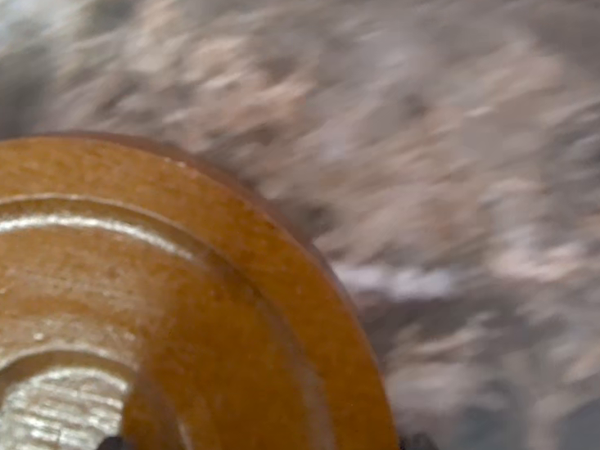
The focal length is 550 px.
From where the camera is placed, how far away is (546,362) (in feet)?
0.34

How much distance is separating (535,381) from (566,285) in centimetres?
1.7

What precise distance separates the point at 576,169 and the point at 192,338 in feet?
0.23

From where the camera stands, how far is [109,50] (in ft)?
0.29

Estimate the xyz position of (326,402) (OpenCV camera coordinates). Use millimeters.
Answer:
(4, 26, 91)

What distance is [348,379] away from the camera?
0.09 metres

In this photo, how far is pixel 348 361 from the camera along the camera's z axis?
0.297ft

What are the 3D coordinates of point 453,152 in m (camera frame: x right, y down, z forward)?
(0.026, -0.012, 0.097)

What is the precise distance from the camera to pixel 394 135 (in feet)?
0.31

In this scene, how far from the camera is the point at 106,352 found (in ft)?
0.30

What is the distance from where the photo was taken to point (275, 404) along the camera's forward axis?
93 mm

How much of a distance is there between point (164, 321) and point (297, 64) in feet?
0.15

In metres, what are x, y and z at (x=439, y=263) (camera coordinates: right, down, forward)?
(0.024, 0.006, 0.101)

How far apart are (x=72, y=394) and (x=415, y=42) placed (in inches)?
3.13

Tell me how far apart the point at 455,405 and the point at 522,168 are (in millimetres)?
41

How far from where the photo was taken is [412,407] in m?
0.11

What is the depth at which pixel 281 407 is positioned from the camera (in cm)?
9.3

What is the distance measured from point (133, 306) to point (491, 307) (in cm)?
6.2

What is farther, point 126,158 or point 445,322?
point 445,322
